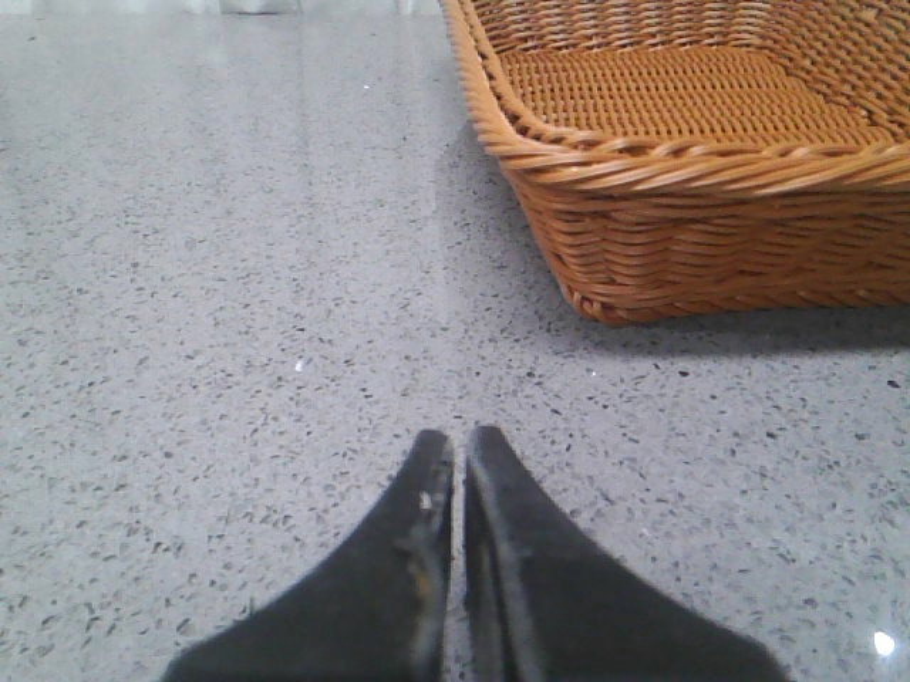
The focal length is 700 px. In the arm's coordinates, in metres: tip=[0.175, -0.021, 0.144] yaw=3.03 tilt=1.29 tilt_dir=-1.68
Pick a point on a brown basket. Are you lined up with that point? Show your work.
Brown basket: at (683, 186)
Going straight down, the gripper lands at: (444, 640)
Gap right in the picture: about 0.054 m
Gap up in the picture: about 0.080 m
Picture right, in the arm's axes = (cos(yaw), sin(yaw)) = (cos(3.03), sin(3.03)) = (-0.994, 0.111)
Picture up, in the arm's axes = (-sin(yaw), cos(yaw)) = (-0.111, -0.994)
Move = gap right * picture right + gap up * picture up = 0.054 * (-0.994, 0.111) + 0.080 * (-0.111, -0.994) = (-0.063, -0.074) m
Target = tip + move = (0.175, -0.021) + (-0.063, -0.074) = (0.112, -0.095) m
Distance to move = sqrt((-0.063)^2 + (-0.074)^2) = 0.097 m
Lined up (within 0.02 m)? 0.097 >= 0.02, so no
